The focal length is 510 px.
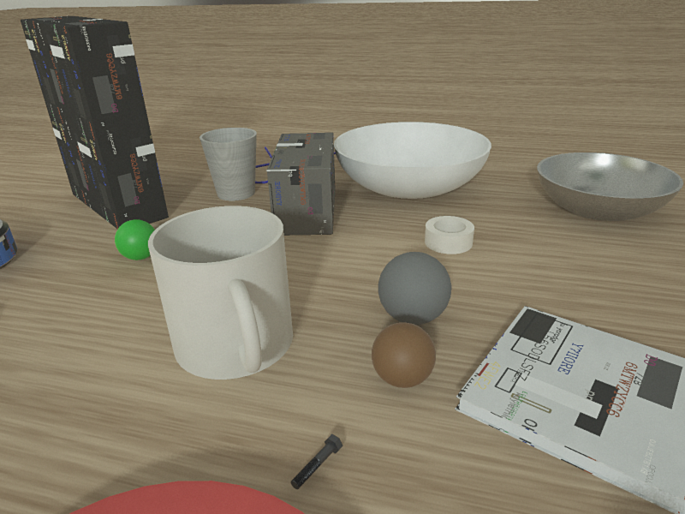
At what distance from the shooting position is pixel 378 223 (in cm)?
57.1

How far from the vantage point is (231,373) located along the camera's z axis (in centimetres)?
35.6

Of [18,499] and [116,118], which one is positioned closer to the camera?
[18,499]

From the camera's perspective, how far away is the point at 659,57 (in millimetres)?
1495

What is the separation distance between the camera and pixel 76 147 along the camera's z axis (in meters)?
0.580

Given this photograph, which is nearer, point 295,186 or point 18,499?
point 18,499

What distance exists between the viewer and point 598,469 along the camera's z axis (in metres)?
0.281

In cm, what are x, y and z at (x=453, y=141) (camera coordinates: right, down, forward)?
(15.1, -15.7, 69.8)

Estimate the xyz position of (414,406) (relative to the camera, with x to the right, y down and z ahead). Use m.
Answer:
(0.047, 0.096, 0.331)

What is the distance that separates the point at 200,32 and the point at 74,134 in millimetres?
2238

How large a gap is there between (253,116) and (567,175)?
2.035ft

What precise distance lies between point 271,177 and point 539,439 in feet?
1.126

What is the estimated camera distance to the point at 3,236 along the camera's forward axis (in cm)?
50.0

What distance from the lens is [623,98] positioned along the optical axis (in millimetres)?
1058

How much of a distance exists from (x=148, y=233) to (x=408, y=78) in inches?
39.33

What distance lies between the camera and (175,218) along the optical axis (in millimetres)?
374

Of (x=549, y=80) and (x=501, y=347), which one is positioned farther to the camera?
(x=549, y=80)
